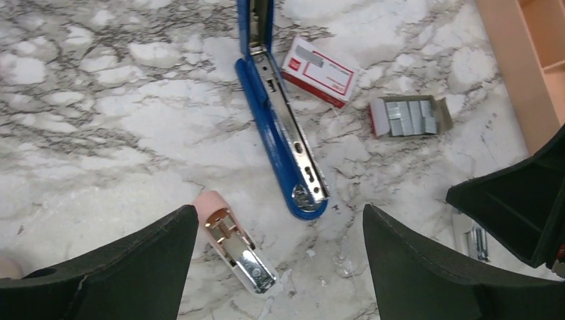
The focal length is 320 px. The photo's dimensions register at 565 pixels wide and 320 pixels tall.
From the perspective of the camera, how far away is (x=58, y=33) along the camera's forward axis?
10.20 inches

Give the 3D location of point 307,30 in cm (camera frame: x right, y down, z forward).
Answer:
(2.4, -12.5, 31.5)

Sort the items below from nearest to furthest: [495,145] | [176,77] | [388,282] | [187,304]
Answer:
[388,282]
[187,304]
[176,77]
[495,145]

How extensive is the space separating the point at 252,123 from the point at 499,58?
0.997 feet

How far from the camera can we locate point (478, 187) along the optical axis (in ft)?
0.727

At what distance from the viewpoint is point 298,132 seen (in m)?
0.267

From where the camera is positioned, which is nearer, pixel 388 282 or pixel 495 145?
pixel 388 282

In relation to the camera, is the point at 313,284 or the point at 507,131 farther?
the point at 507,131

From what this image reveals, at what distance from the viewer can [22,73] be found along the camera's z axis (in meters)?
0.248

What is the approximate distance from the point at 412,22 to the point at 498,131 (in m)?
0.156

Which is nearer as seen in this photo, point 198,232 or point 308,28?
point 198,232

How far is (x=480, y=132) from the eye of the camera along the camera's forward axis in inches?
13.77

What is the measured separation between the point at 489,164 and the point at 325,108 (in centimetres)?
19.9

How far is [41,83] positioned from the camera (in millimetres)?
250

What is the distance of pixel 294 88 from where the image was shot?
302 mm

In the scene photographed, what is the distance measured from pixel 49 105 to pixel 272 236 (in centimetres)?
19.9

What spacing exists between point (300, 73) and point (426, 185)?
0.555ft

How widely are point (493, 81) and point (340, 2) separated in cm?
20.1

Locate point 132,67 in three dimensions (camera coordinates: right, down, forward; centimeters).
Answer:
(-12.1, -7.5, 26.9)

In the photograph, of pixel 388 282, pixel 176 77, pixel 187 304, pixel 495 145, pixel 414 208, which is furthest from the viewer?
pixel 495 145

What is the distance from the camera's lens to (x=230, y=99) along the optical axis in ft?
0.934

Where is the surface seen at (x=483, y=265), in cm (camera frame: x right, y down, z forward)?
(5.1, 2.7, 7.9)

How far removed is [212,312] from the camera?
25.3cm
